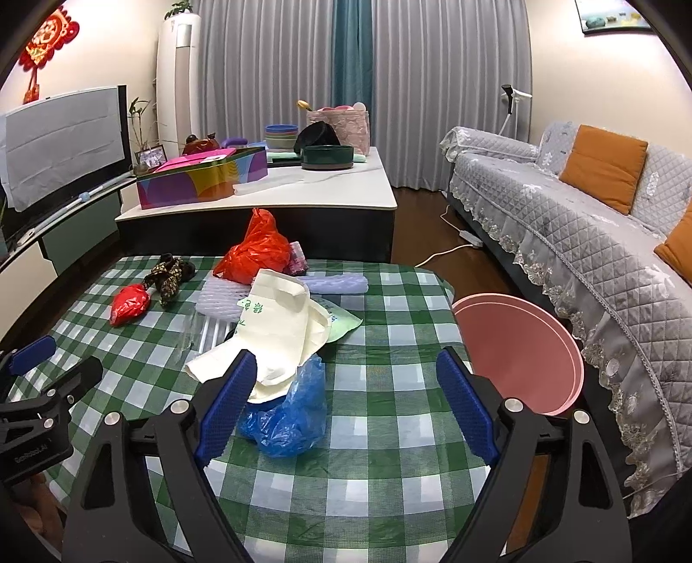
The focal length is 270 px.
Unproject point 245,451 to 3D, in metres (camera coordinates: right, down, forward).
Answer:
(-0.084, 0.140, 0.180)

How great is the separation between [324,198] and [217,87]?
2.295 metres

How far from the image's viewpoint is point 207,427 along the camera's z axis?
6.4 centimetres

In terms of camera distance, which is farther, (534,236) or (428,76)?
(428,76)

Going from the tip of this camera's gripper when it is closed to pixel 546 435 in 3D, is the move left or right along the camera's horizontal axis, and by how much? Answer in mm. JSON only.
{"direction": "right", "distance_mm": 62}

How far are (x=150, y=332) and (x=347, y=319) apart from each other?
0.270 meters

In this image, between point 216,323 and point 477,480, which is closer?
point 477,480

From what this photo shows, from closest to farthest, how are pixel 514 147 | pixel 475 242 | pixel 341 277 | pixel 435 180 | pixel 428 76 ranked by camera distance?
1. pixel 341 277
2. pixel 475 242
3. pixel 514 147
4. pixel 428 76
5. pixel 435 180

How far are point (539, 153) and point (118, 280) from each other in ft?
7.347

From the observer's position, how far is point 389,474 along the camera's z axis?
16.8 centimetres

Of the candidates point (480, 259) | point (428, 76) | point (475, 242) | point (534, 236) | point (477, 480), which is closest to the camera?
point (477, 480)

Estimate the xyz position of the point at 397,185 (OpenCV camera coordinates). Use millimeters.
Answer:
(442, -852, 2145)

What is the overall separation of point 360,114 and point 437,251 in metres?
0.690

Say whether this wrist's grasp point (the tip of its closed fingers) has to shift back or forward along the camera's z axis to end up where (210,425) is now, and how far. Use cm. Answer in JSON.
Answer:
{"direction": "back", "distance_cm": 6.3}

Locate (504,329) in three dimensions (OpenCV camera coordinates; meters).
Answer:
(0.297, 0.084, 0.427)

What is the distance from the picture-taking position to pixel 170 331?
292mm

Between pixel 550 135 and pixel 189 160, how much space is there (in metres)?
2.040

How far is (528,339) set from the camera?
1.308 ft

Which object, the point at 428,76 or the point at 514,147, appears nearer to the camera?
the point at 514,147

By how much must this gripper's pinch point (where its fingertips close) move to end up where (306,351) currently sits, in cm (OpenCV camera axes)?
(-3.5, 2.2, 9.7)

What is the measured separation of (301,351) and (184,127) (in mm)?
2140

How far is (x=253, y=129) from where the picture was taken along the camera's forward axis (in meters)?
1.895

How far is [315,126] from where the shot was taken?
72.5 cm

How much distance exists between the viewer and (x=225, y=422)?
7.6 centimetres

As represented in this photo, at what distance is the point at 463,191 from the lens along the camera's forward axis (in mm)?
1343

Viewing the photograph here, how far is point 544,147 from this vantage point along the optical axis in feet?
4.170

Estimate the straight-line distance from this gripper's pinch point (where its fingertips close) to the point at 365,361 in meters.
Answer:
0.147
